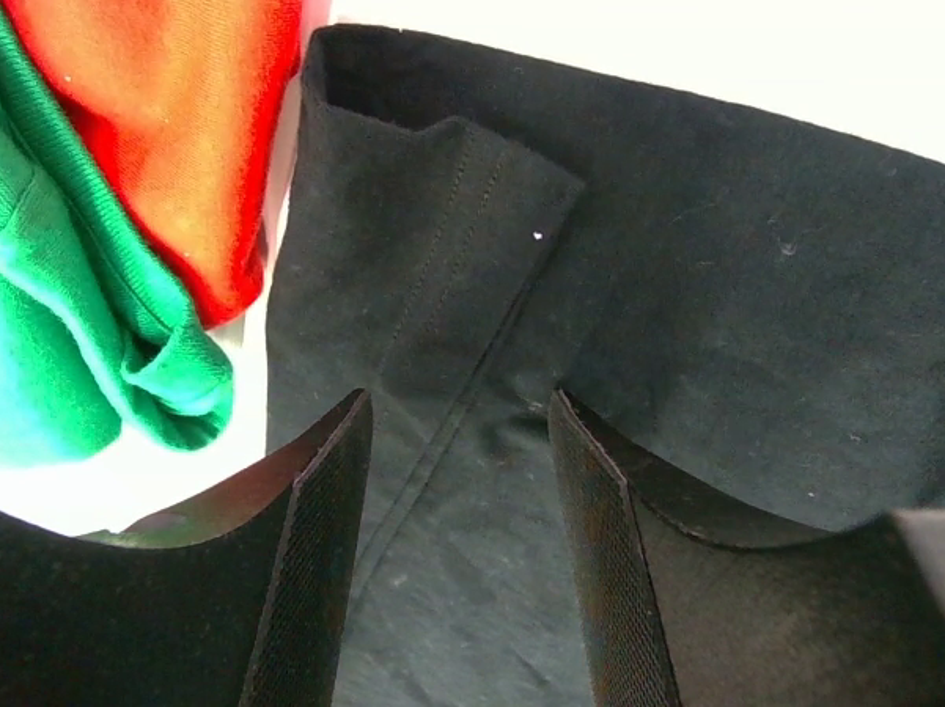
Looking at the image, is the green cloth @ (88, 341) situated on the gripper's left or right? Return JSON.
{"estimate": "left"}

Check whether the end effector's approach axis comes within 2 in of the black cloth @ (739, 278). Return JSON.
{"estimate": false}

